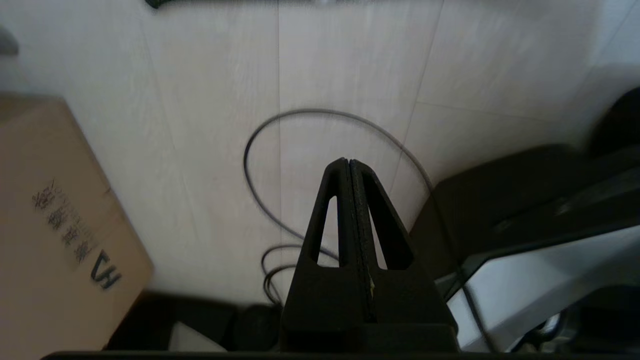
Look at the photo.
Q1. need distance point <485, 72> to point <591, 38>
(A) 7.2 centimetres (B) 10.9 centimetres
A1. (B)

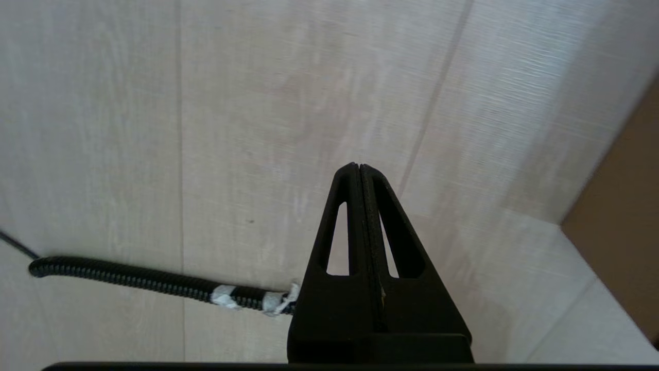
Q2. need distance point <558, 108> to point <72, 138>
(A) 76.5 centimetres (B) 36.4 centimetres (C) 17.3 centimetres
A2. (B)

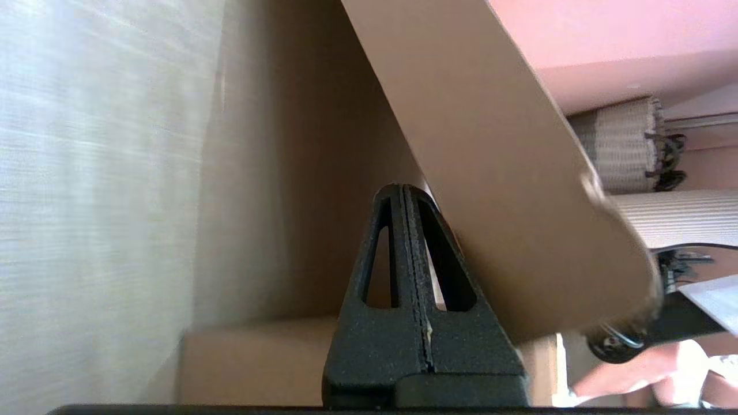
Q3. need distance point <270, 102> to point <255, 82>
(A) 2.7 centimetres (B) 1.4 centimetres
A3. (B)

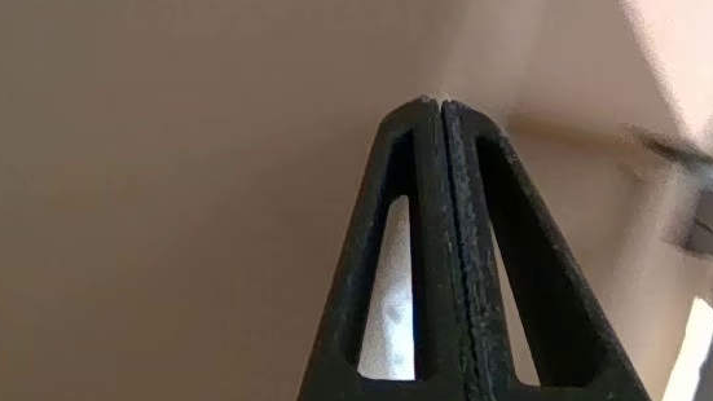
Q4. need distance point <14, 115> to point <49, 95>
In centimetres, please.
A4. 0.9 centimetres

